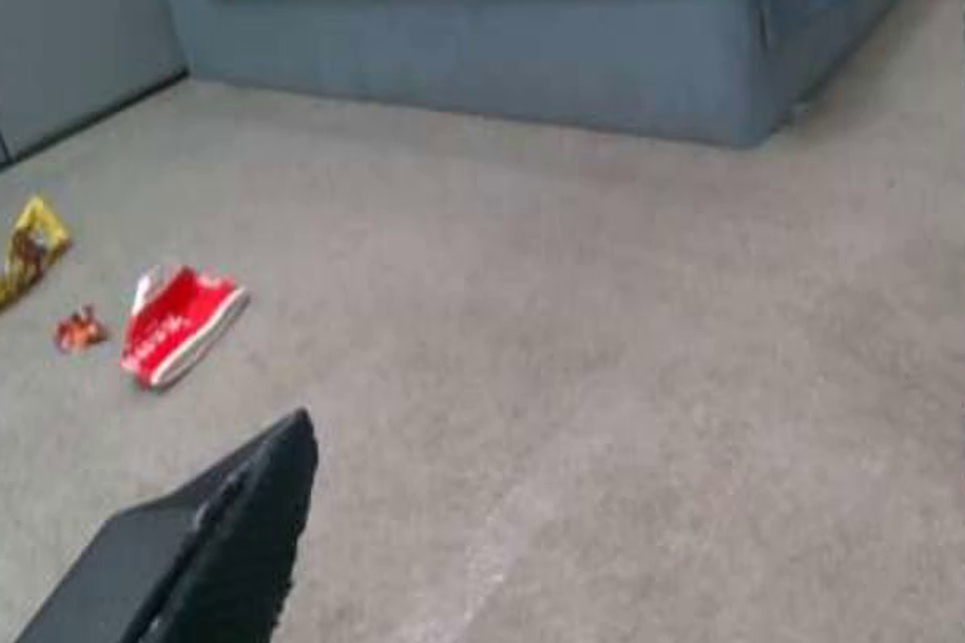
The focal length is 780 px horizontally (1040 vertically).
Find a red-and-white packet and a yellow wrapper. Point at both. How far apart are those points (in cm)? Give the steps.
Red-and-white packet: pixel (179, 323), depth: about 84.6 cm
Yellow wrapper: pixel (18, 259), depth: about 107.8 cm
Offset in the image plane: about 36.2 cm
Depth offset = 107.8 - 84.6 = 23.2 cm
Straight-line distance = sqrt(offset in the image plane^2 + depth offset^2) = sqrt(36.2^2 + 23.2^2) = 43.0 cm
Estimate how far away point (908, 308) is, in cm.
68.0
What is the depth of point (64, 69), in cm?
153.9
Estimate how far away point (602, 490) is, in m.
0.560
